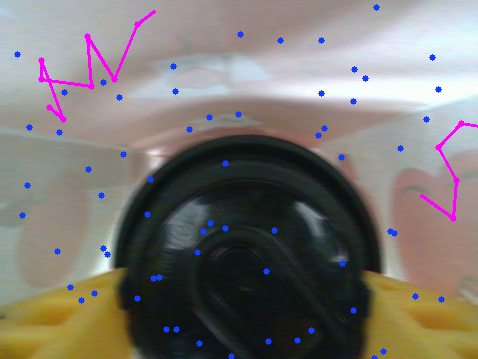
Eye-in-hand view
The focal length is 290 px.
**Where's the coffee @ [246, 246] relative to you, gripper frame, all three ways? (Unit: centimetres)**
right by 0.1 cm, then up by 2.0 cm, then back by 0.4 cm

